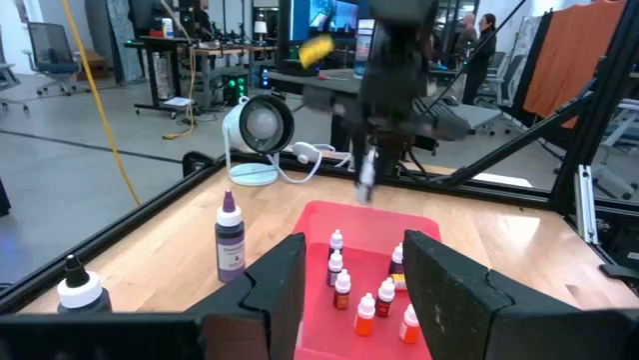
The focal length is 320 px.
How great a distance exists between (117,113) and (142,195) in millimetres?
2582

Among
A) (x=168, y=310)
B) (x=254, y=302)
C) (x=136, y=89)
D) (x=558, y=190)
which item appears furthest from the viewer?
(x=136, y=89)

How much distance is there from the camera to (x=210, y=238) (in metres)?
0.494

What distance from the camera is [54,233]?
1882mm

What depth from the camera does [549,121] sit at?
2.152 feet

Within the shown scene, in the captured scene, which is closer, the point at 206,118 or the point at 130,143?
the point at 130,143

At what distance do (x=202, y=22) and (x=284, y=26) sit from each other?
3.474 m

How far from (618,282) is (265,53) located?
193.26 inches

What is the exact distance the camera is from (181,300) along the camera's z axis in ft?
1.231

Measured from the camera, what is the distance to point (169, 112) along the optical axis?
4.423 meters

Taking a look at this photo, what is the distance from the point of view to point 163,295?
379 millimetres

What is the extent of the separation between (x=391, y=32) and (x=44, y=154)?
368.6 cm

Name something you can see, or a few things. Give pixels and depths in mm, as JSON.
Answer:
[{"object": "white cap", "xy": [76, 295], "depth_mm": 252}]

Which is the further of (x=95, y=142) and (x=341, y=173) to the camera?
(x=95, y=142)

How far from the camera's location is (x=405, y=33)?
304 mm

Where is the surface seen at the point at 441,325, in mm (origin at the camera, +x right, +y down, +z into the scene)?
(29, 35, 79)

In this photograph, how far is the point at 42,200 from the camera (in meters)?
2.200

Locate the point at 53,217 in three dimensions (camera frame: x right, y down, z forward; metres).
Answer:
(-1.700, 0.218, 2.021)
